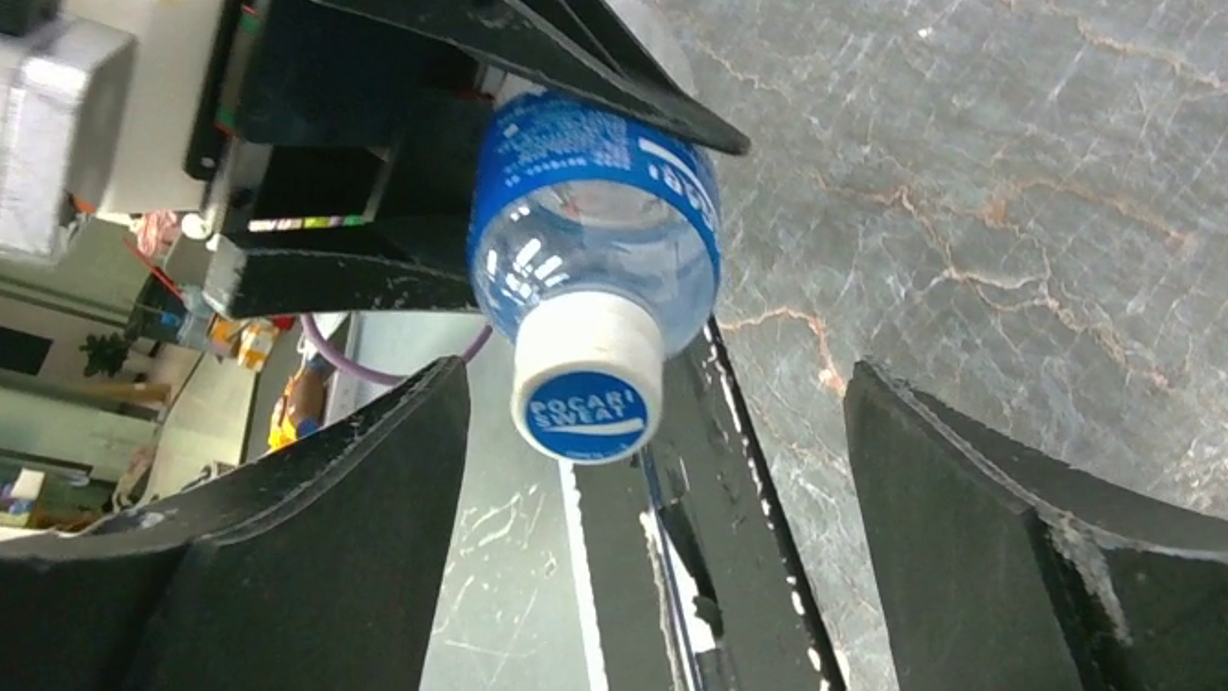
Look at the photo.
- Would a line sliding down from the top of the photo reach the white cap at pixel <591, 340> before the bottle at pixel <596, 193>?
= no
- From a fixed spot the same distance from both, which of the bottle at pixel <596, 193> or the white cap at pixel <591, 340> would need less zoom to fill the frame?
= the bottle
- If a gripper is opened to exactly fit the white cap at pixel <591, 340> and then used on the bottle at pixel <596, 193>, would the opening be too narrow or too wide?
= too narrow
